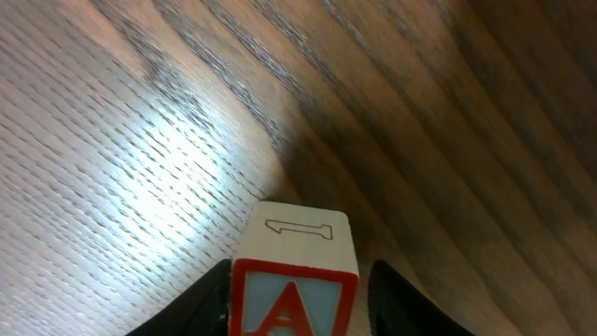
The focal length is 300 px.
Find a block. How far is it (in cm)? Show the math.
Location: (295, 269)
Endpoints: (232, 267), (357, 274)
Apparent span = √((357 - 232)² + (274 - 267)²) = 125 px
Actual span ≈ 3.0 cm
Depth = focal length × actual span / apparent span = 300 × 3.0 / 125 = 7.2 cm
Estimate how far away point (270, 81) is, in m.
0.086
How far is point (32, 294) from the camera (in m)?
0.115
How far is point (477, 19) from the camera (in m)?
0.079
